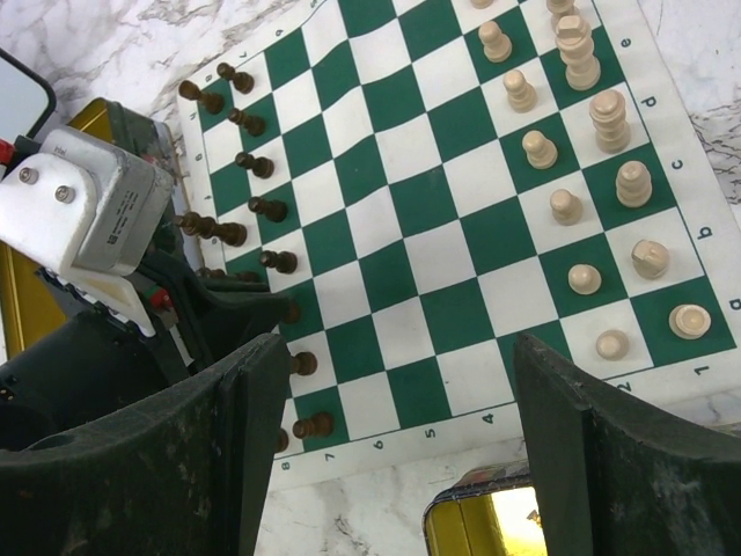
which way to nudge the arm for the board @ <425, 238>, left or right Pretty sure it's right.
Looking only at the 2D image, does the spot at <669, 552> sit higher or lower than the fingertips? The spot at <669, 552> is lower in the 2D image.
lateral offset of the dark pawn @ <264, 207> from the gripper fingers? For the dark pawn @ <264, 207>: 98 mm left.
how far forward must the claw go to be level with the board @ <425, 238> 138 mm more.
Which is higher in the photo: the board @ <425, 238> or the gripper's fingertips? In the photo, the board @ <425, 238> appears higher than the gripper's fingertips.
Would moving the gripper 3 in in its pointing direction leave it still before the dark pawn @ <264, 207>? Yes.
